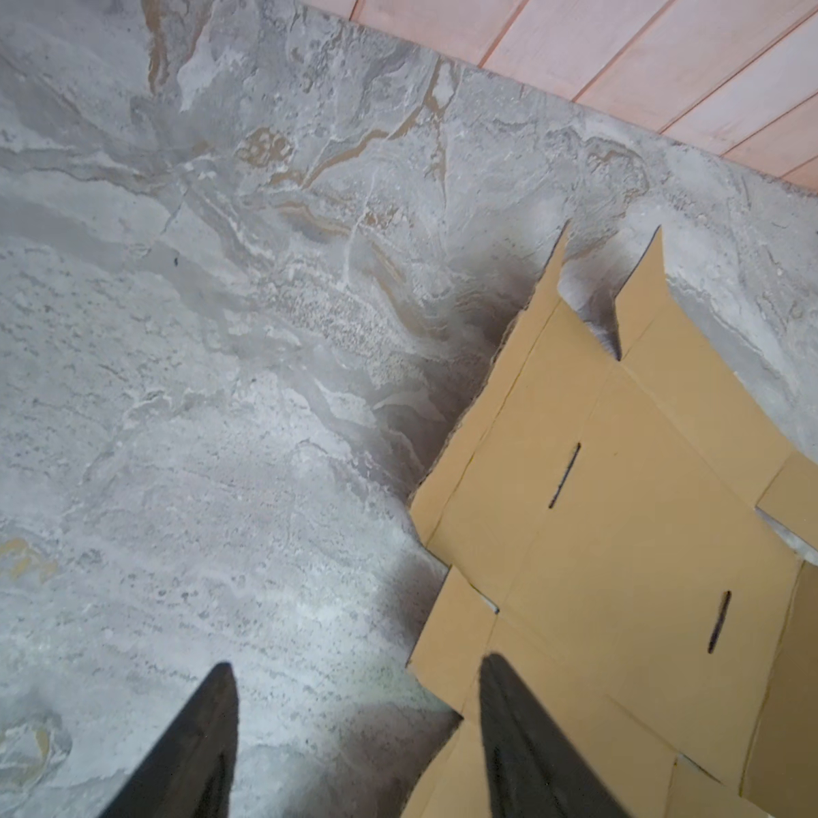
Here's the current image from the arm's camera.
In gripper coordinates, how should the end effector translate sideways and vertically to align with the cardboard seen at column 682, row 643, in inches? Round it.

It's 8in right and 5in down in the gripper's frame.

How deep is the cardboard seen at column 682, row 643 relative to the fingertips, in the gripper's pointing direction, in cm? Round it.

12cm in the pointing direction.

